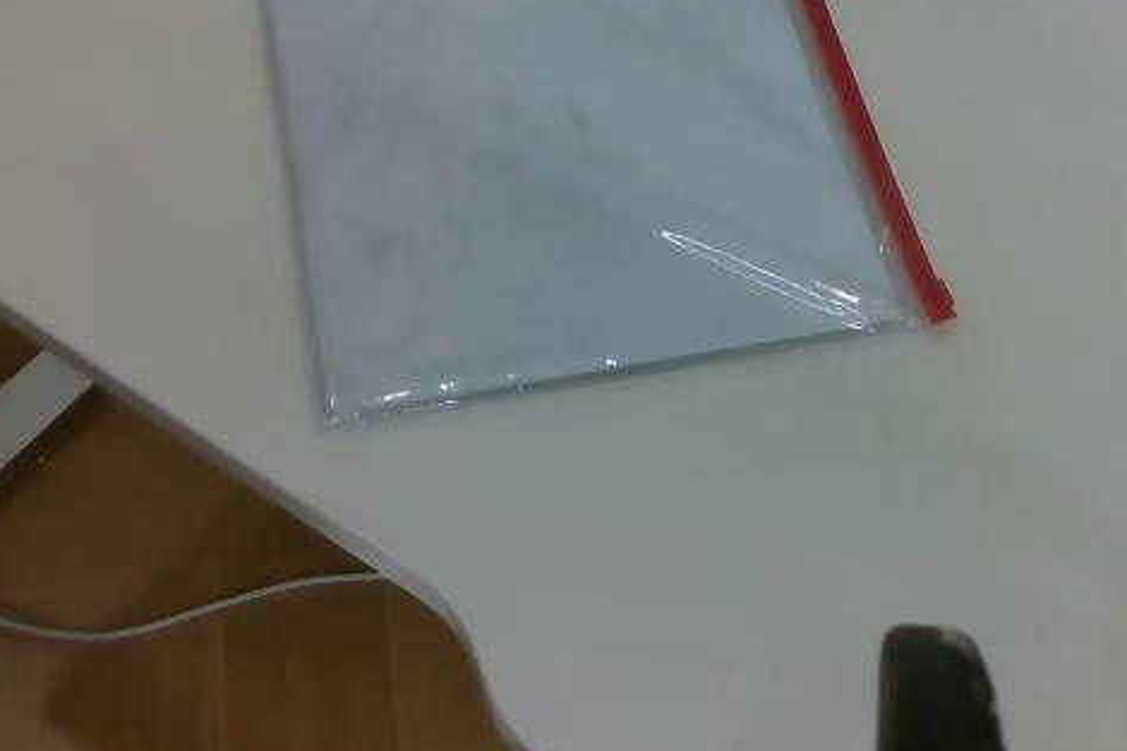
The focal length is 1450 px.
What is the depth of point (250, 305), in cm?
53.3
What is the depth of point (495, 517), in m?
0.50
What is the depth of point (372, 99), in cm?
58.6
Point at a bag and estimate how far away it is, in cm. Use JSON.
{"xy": [540, 99], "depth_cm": 59.2}
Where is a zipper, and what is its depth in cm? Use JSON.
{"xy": [828, 56], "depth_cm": 61.8}
